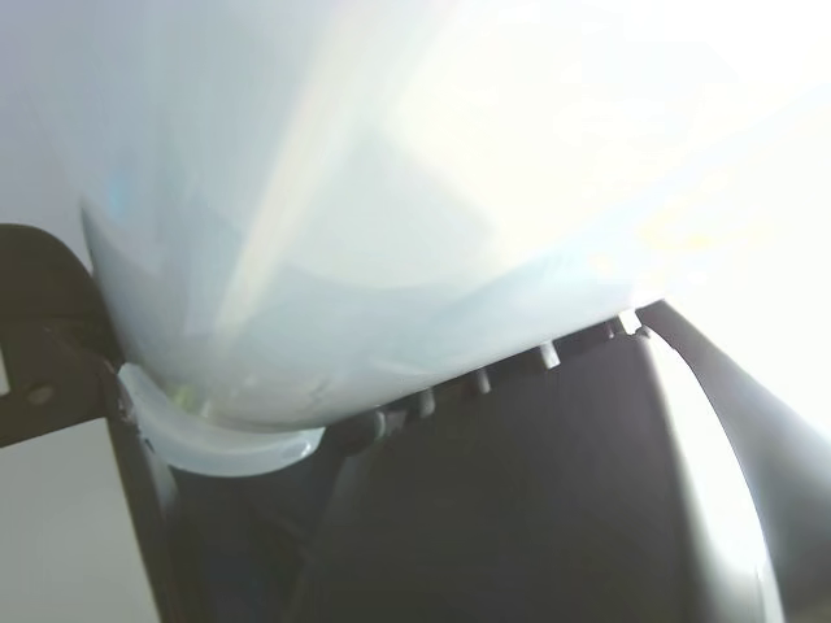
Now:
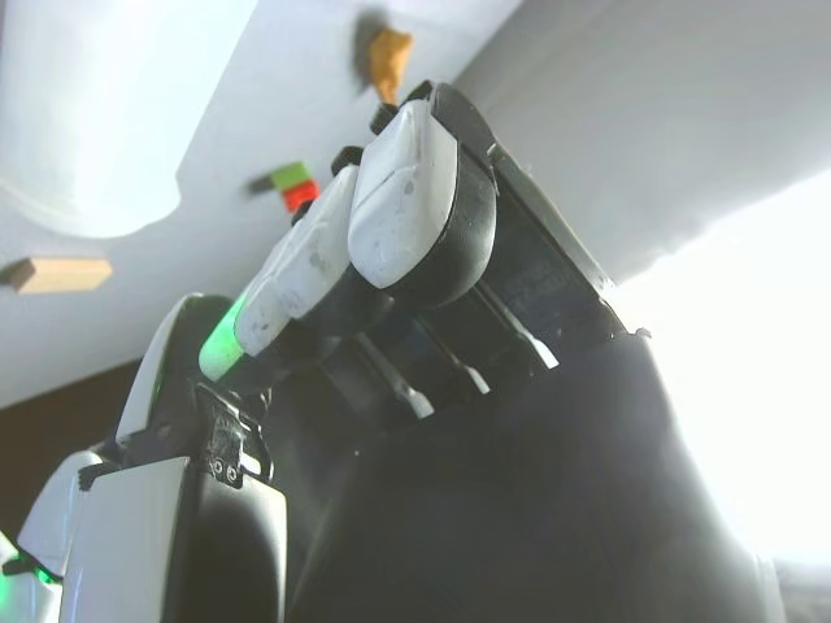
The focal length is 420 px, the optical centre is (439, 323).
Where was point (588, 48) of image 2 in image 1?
out of view
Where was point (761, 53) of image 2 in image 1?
out of view
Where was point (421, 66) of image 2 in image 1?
out of view
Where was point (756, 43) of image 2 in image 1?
out of view
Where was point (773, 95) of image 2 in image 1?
out of view
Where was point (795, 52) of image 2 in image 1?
out of view
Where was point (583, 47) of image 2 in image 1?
out of view
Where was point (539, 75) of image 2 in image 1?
out of view
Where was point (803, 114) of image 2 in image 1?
out of view
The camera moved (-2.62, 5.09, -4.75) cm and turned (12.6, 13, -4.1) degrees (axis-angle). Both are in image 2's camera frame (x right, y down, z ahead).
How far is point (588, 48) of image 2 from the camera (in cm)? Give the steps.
Match in image 1: out of view, so can't triangulate
Depth ~ 42.8 cm
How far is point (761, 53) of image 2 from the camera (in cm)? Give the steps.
Match in image 1: out of view, so can't triangulate
Depth ~ 35.8 cm
